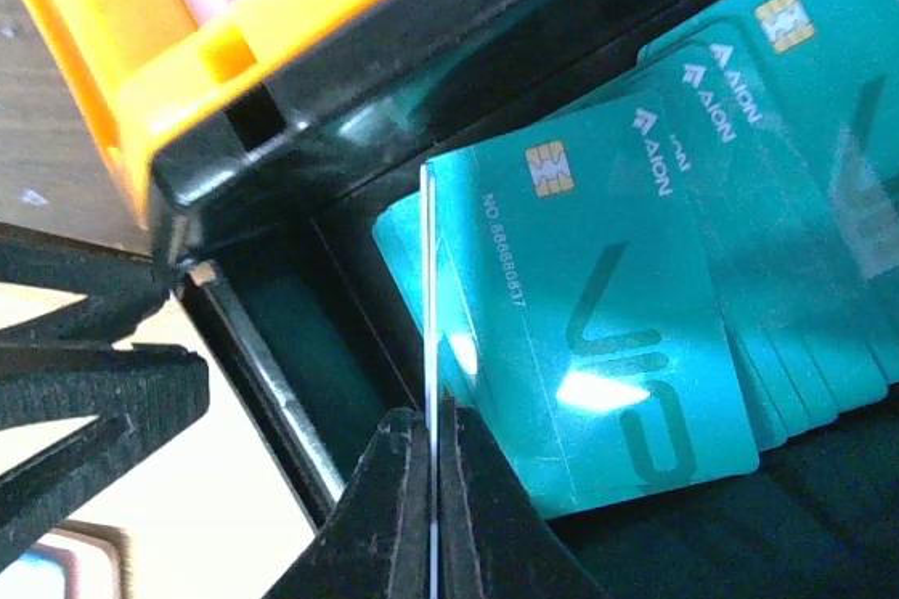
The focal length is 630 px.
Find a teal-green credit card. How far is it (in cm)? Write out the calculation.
Pixel: (565, 220)
Edge pixels: (537, 126), (636, 495)
Span in pixels = √((636 - 537)² + (495 - 126)²) = 382 px
True span ≈ 8.7 cm
Depth = focal length · true span / span in pixels = 630 · 8.7 / 382 = 14.3 cm
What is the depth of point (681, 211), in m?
0.13
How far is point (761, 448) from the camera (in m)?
0.14
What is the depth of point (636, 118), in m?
0.13
